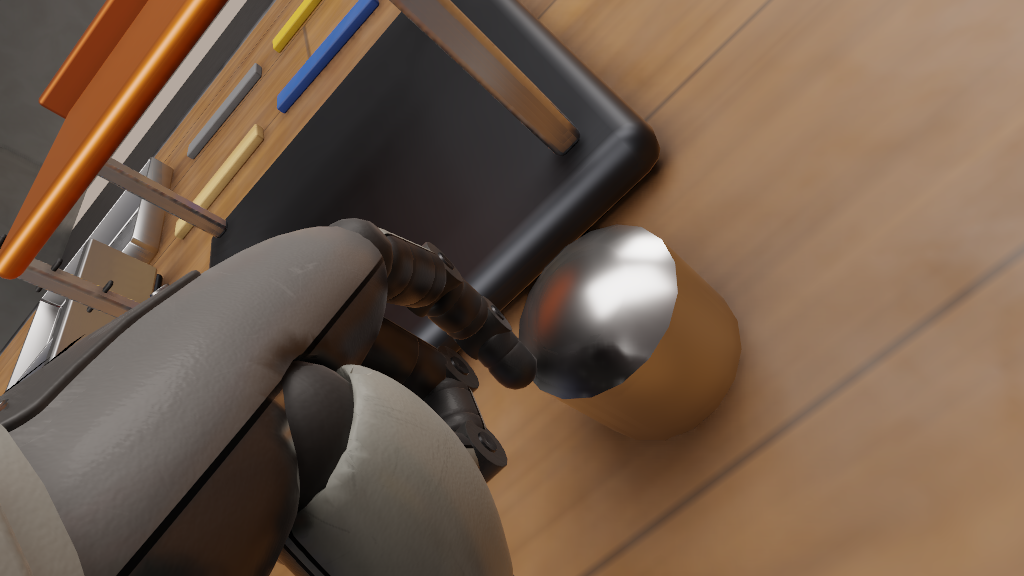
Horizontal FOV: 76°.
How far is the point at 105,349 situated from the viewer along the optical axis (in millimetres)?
69

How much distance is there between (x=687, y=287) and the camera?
166mm

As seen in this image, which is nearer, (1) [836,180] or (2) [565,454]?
(1) [836,180]

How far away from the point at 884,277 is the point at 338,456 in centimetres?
14.7

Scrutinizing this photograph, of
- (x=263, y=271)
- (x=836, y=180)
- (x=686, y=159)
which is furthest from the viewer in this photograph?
(x=686, y=159)

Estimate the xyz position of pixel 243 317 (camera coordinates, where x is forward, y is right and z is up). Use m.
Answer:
(0.076, -0.031, -0.003)

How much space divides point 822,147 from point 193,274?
0.578 ft

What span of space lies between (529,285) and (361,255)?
15.4 cm

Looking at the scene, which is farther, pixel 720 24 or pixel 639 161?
pixel 720 24

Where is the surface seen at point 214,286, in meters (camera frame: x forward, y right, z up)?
(0.082, -0.037, 0.000)

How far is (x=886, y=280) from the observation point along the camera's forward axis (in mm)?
165

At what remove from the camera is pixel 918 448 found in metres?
0.14

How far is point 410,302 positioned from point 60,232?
8.21 metres

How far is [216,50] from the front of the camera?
604.1cm

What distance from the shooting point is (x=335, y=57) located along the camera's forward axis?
1.834 feet

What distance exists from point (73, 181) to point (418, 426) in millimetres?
223

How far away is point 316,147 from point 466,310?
0.30 metres

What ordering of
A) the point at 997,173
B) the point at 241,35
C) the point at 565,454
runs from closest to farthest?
the point at 997,173, the point at 565,454, the point at 241,35

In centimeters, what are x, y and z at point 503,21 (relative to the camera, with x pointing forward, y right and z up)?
(32.4, -0.4, 13.2)

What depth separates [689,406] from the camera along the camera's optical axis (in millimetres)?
175

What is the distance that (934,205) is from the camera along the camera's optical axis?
0.17 meters

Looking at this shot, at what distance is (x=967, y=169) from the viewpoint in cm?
16.4

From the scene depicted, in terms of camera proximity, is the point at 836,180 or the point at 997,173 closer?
the point at 997,173
